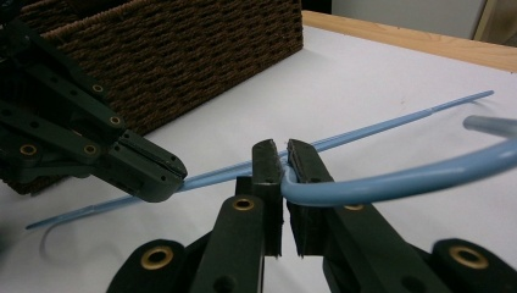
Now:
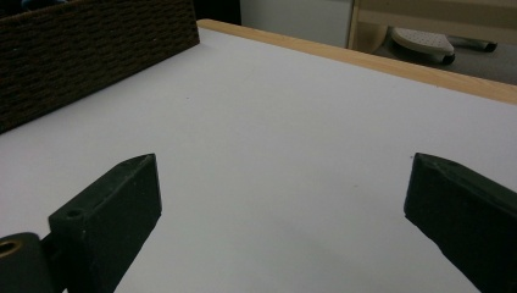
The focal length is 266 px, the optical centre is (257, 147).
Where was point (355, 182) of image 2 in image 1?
out of view
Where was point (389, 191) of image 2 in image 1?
out of view
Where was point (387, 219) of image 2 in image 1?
out of view
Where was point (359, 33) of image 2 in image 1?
[496, 16]
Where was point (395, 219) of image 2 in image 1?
out of view
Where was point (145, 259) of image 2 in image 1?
out of view
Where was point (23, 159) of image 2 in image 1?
[55, 249]
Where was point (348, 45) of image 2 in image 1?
[474, 36]
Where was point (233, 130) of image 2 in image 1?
hidden
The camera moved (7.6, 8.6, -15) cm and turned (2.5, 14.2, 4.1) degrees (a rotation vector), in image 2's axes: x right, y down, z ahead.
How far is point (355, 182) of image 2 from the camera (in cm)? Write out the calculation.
Match in image 1: out of view, so can't triangulate
Estimated depth ≈ 24.8 cm
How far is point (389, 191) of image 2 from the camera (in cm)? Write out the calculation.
Match in image 1: out of view, so can't triangulate
Estimated depth ≈ 23.7 cm
